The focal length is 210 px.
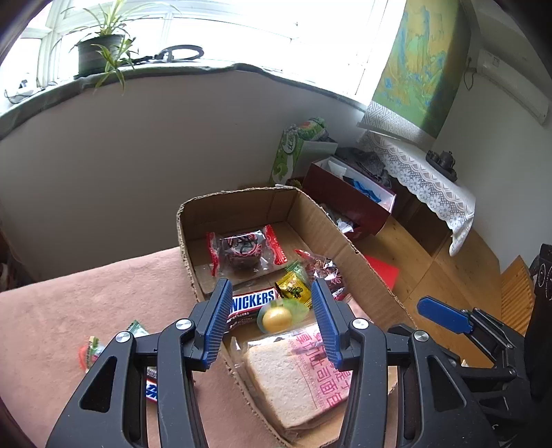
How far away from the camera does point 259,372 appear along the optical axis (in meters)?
0.138

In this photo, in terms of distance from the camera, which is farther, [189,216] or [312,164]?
[312,164]

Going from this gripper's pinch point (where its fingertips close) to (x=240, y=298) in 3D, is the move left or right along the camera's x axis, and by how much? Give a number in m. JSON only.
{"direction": "left", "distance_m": 0.030}

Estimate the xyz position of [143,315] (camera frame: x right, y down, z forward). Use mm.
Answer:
(-132, 88, 176)

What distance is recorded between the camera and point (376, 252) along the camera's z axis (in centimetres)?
73.2

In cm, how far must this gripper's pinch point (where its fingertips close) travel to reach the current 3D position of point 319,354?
8.1

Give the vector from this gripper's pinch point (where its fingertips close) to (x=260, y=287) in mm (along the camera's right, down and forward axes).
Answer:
(-12, 32, 104)

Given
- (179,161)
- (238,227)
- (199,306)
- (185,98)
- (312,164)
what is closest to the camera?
(199,306)

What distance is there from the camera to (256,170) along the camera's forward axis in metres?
0.800

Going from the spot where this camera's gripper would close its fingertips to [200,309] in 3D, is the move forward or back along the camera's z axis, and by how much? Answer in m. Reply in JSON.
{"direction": "back", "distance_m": 0.043}

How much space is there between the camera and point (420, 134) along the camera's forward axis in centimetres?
125.0

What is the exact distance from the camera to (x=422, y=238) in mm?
1093

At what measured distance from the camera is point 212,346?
7.3 centimetres

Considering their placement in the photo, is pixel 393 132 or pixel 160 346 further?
pixel 393 132

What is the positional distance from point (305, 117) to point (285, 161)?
196mm

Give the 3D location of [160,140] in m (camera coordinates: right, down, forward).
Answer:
(-0.315, -0.251, 0.507)

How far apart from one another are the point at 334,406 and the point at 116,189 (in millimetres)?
703

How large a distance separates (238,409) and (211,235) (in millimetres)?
187

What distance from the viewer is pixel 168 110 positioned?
45.7cm

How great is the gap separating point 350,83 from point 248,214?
1998mm

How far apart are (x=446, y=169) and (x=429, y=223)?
0.356 meters

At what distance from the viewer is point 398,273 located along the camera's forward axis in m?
0.678

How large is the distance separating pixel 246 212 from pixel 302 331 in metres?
0.164

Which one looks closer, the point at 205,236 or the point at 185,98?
the point at 205,236

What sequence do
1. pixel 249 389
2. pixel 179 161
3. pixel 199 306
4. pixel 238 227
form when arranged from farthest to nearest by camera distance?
pixel 179 161, pixel 238 227, pixel 249 389, pixel 199 306

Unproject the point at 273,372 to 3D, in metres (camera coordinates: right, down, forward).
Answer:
(0.001, 0.113, 0.139)

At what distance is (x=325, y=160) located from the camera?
0.739m
